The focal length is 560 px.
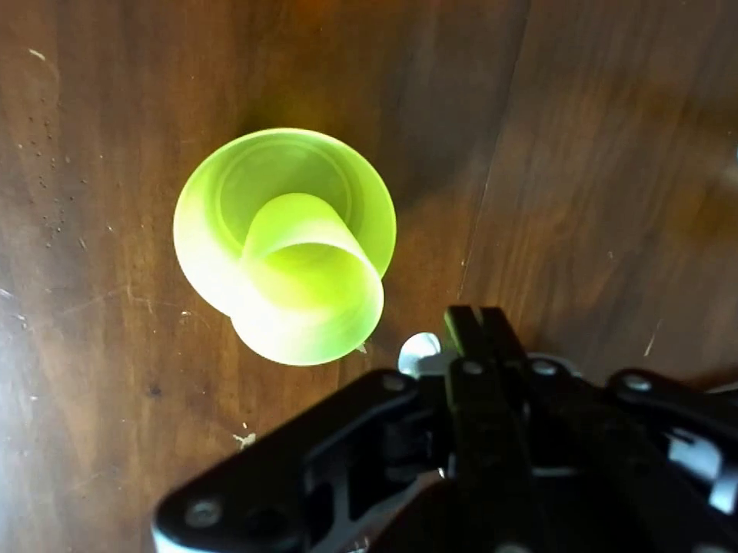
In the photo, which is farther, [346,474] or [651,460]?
[346,474]

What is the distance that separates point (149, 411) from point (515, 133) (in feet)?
1.050

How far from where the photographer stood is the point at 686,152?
383 millimetres

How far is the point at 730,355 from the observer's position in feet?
1.628

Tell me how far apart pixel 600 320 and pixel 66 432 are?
412mm

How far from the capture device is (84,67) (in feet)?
0.961

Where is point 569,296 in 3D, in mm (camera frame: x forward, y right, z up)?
(429, 153, -15)

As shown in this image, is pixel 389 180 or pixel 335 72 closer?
pixel 335 72

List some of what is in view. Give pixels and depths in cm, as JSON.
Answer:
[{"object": "cup", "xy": [297, 338], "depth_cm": 31.7}, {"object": "bowl", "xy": [287, 158], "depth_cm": 33.5}]

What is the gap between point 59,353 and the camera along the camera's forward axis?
0.375 m

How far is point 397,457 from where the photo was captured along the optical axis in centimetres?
12.2

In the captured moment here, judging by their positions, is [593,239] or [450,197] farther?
[593,239]

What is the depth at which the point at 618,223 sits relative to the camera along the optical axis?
15.82 inches

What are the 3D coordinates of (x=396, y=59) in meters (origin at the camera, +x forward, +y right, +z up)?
(0.319, 0.015, 0.123)

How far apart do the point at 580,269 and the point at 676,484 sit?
35.5 centimetres

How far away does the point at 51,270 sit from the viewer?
0.345 m

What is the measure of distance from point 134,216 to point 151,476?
0.736ft

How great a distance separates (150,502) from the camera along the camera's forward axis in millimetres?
460
